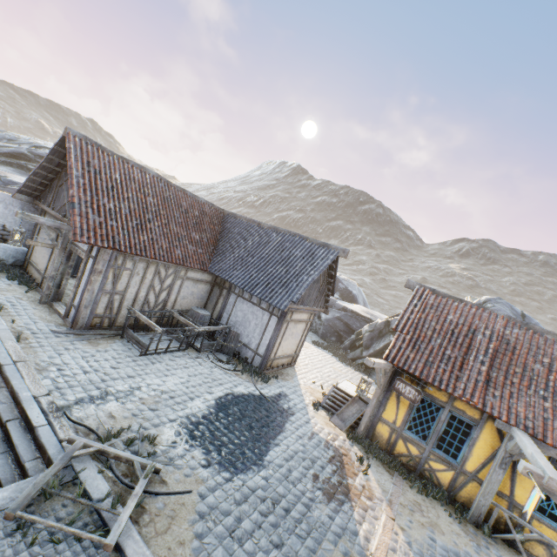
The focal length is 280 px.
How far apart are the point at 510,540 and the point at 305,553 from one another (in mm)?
6412

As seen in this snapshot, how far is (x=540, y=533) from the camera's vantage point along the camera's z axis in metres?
6.94

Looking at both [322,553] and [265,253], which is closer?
[322,553]

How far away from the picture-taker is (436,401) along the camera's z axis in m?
8.56

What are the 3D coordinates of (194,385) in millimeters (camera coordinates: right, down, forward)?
(-2627, 3362, 8711)

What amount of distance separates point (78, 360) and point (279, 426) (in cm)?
601

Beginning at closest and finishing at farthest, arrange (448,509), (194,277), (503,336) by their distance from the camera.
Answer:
(448,509) < (503,336) < (194,277)

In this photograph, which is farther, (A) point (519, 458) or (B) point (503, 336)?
(B) point (503, 336)

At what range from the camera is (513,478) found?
7469 millimetres

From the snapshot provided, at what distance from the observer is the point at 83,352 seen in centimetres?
809

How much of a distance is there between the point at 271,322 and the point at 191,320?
3.29 metres

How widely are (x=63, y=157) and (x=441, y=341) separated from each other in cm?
1480

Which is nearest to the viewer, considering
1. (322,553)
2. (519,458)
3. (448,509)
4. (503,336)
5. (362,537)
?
(322,553)

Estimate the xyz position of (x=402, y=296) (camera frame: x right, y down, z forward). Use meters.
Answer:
(28.07, 4.04, 63.03)

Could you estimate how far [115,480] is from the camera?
488 centimetres

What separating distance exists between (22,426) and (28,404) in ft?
1.50

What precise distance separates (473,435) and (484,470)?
90 centimetres

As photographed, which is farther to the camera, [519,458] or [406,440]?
[406,440]

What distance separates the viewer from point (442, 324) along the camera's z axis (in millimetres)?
9766

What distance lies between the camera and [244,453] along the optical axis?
265 inches

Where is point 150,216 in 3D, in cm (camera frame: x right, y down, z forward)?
(-499, -244, 1090)

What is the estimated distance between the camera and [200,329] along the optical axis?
10805 millimetres

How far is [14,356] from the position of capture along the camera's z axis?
22.2 feet
